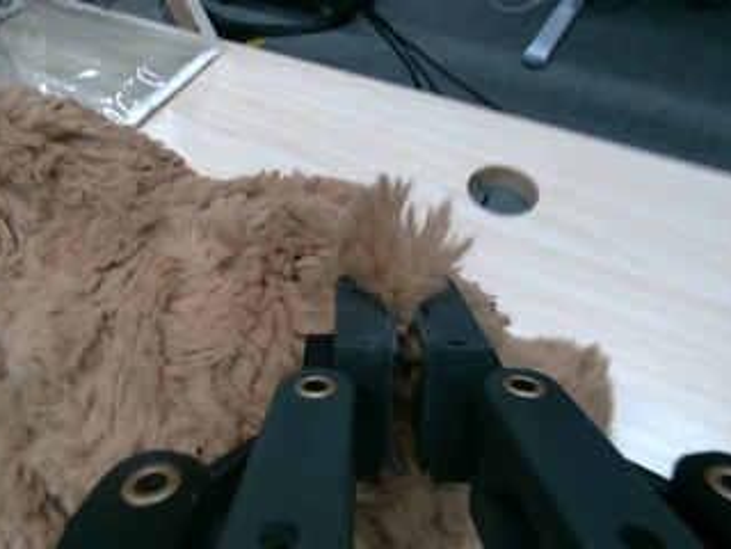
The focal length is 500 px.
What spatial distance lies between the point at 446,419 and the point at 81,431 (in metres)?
0.070

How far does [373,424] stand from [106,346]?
6.4cm

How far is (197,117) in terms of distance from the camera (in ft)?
1.313

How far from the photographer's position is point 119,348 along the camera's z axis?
0.104m

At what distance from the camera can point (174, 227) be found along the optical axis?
5.13 inches

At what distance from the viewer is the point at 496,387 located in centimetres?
7.4

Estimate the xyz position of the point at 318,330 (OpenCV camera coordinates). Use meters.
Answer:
(-0.009, 0.011, 0.097)

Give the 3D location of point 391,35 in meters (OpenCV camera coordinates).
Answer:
(0.086, -0.794, 1.650)

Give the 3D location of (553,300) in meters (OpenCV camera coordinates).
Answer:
(0.112, 0.016, 0.299)

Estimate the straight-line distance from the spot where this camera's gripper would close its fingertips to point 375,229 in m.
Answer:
0.017

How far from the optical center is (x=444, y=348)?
7.9 cm

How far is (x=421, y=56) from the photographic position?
158.9cm

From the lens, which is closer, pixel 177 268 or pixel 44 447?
pixel 44 447

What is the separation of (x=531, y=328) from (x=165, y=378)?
233mm

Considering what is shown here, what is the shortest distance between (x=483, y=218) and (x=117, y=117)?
0.299 m

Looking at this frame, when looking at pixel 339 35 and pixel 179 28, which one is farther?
pixel 339 35

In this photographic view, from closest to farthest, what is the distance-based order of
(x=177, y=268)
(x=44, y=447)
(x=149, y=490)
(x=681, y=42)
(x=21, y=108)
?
1. (x=149, y=490)
2. (x=44, y=447)
3. (x=177, y=268)
4. (x=21, y=108)
5. (x=681, y=42)

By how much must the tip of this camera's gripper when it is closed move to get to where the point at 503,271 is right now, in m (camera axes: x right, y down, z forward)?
(0.081, -0.009, 0.199)

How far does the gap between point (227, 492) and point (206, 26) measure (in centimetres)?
47.1

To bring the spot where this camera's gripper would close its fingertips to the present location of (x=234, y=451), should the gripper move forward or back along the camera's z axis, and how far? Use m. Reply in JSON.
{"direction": "back", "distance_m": 0.044}

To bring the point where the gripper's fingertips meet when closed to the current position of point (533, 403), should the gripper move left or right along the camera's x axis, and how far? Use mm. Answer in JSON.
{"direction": "right", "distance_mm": 19}

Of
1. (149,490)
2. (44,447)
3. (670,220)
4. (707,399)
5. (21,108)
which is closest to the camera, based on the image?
(149,490)

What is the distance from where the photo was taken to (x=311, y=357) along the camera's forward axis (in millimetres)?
88

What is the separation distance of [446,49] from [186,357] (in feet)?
5.627

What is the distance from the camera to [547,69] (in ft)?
5.094

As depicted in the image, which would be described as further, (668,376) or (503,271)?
(503,271)

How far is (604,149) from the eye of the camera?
1.249 feet
